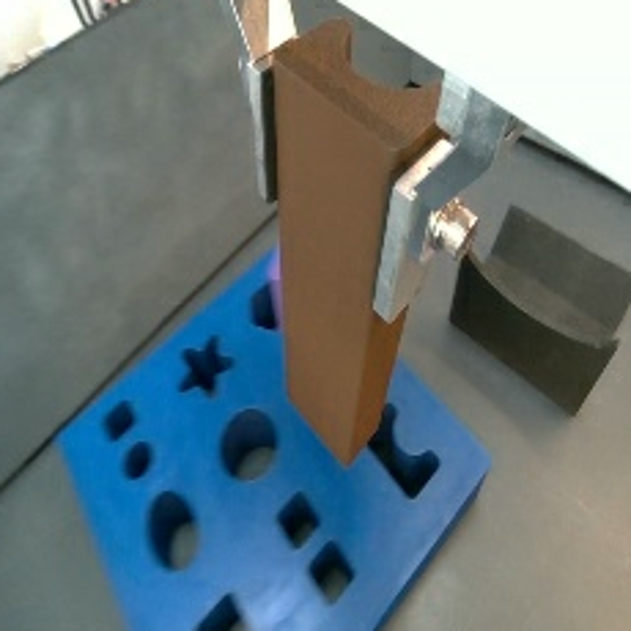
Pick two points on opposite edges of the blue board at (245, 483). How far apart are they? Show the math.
Physical size ≈ 23.1 cm
Edges: (137, 369), (378, 624)
Size in pixels = √((378 − 137)² + (624 − 369)²) = 351 px
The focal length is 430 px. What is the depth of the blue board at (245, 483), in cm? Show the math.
Distance = focal length × physical size / size in pixels = 430 × 23.1 / 351 = 28.3 cm
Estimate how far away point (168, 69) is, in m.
0.432
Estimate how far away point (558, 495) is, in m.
0.322
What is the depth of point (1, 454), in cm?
36.3
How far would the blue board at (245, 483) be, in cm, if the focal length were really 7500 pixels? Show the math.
Distance = focal length × physical size / size in pixels = 7500 × 23.1 / 351 = 493.6 cm
